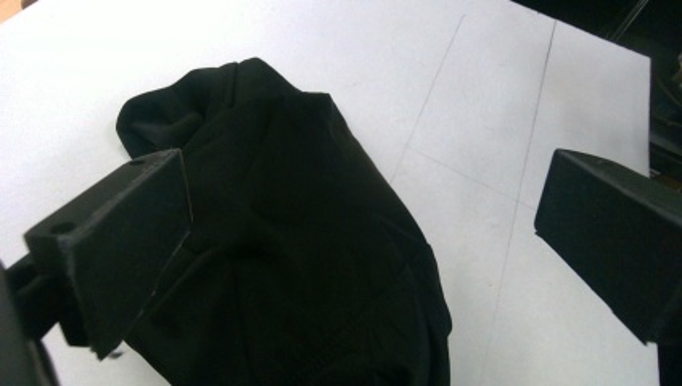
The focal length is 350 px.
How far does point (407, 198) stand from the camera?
9.65 inches

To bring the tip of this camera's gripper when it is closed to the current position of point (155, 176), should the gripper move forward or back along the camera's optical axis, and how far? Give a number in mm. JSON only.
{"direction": "back", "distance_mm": 37}

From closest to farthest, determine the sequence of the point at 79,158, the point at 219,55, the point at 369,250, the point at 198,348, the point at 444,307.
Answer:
the point at 198,348 < the point at 369,250 < the point at 444,307 < the point at 79,158 < the point at 219,55

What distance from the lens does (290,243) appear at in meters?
0.141

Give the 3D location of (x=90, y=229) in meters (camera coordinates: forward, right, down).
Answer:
(0.055, -0.040, 0.006)

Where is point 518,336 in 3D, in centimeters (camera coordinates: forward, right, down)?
(21.4, 11.0, 8.9)

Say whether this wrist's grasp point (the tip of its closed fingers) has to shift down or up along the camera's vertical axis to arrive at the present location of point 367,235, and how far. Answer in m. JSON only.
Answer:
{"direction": "down", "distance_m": 0.024}

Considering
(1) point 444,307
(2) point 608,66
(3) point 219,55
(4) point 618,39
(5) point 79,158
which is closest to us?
(1) point 444,307

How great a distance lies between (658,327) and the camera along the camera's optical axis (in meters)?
0.063

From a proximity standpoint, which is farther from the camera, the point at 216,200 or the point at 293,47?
the point at 293,47

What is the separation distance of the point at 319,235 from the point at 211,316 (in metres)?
0.052

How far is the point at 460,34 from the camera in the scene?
339 millimetres

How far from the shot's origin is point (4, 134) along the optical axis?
8.49 inches

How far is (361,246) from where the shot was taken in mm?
153

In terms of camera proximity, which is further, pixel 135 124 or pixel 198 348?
pixel 135 124

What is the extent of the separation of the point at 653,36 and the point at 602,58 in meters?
0.699

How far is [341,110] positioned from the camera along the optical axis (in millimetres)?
270

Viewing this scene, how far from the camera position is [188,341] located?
0.441ft

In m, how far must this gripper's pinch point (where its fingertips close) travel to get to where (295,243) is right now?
0.048

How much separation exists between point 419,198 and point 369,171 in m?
0.048

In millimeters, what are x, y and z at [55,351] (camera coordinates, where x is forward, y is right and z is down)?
(169, -139, 77)

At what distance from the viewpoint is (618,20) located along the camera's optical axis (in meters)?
0.803

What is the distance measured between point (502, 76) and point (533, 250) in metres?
0.169

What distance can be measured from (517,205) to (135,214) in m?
0.259

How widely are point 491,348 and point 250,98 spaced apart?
0.656 ft

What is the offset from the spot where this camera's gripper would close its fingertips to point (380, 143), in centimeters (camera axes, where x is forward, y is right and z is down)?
(15.5, 2.5, -3.2)

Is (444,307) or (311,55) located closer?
(444,307)
